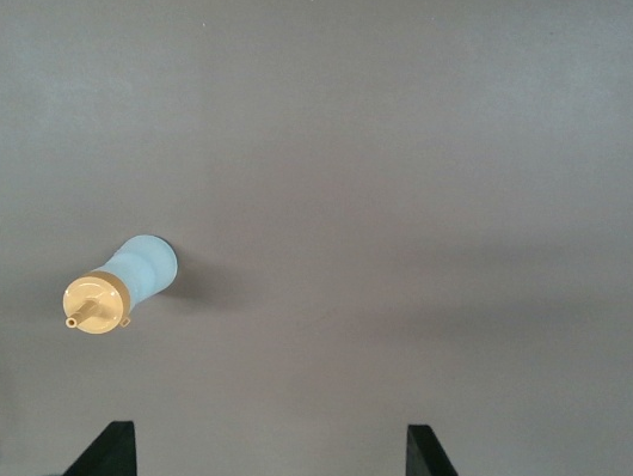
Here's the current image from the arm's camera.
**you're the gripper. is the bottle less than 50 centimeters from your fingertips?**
yes

